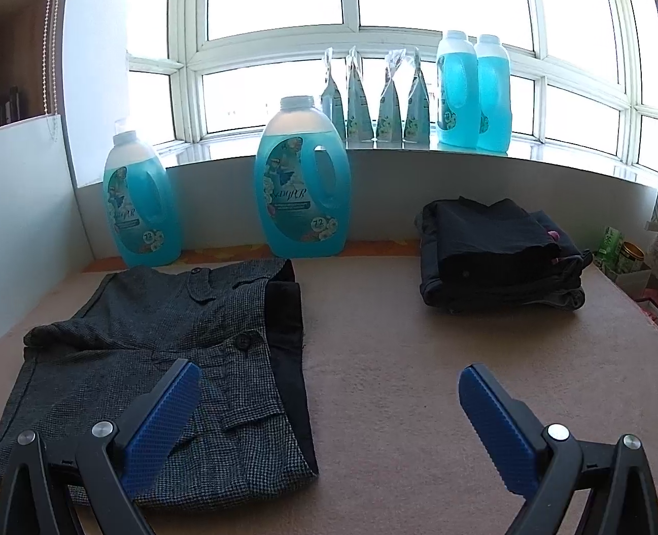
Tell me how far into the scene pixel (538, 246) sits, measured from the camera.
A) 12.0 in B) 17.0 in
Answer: A
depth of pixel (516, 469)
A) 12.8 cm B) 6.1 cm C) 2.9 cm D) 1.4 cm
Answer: B
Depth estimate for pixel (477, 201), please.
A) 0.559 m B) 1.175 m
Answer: A
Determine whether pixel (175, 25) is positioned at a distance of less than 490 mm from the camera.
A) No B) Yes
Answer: A
